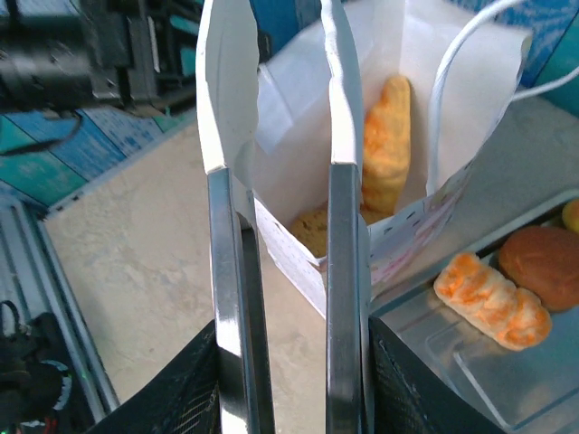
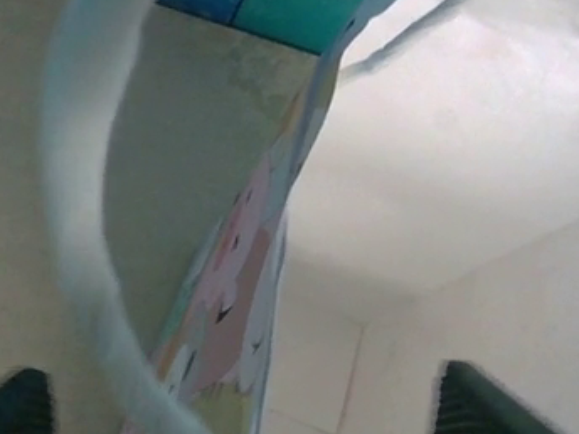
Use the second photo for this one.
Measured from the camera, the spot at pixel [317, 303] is 39.8 centimetres away.
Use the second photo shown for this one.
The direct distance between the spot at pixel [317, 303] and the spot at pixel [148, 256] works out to 10.4 centimetres.
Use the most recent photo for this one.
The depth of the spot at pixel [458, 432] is 8.6 centimetres.
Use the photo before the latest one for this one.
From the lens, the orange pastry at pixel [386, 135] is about 35.9 centimetres away.
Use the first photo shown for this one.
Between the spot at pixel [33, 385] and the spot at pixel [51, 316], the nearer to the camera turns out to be the spot at pixel [33, 385].
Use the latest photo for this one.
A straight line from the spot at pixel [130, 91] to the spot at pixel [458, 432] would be 35.5 centimetres long.
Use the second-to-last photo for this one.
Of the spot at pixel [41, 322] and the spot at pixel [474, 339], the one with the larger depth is the spot at pixel [41, 322].
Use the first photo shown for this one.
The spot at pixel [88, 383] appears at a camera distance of 43.3 centimetres.
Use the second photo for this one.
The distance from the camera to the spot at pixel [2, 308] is 32.9 centimetres.
